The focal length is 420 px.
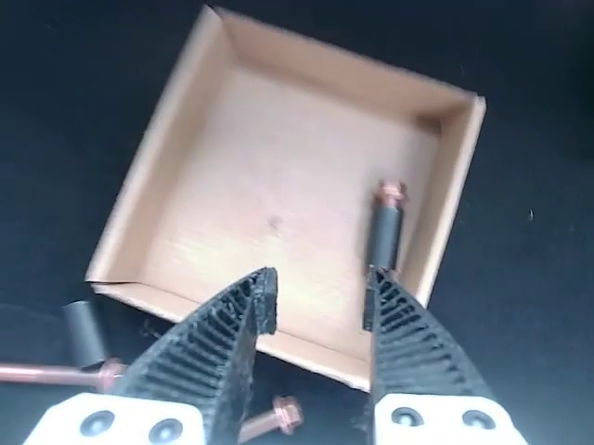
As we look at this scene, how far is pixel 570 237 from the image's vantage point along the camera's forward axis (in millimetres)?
260

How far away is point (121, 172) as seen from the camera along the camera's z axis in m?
0.26

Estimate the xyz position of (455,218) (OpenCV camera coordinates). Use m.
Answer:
(0.101, 0.001, 0.263)

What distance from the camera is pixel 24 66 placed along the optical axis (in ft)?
0.88

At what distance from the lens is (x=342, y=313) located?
0.24 meters

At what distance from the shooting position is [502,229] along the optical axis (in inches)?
10.31

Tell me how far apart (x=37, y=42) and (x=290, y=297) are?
0.747 feet

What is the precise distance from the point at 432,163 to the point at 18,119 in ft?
0.85

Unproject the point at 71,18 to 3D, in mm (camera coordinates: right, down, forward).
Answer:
(-141, -127, 271)

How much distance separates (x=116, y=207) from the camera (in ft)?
0.84

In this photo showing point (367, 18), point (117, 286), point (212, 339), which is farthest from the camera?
point (367, 18)

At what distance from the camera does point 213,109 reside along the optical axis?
0.26m

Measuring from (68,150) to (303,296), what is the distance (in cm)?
17.0

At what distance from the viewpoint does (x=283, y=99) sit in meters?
0.26

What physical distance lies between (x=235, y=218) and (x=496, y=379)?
182 millimetres

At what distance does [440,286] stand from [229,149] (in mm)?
154

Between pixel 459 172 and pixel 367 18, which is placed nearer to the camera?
pixel 459 172

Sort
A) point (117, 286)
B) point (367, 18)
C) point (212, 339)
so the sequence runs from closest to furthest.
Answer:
1. point (212, 339)
2. point (117, 286)
3. point (367, 18)

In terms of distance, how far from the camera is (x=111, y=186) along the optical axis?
0.26m

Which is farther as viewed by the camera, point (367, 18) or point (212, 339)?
point (367, 18)

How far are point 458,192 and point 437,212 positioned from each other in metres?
0.01

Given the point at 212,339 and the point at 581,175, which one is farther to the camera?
the point at 581,175

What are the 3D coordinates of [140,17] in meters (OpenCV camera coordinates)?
(-0.097, -0.128, 0.272)
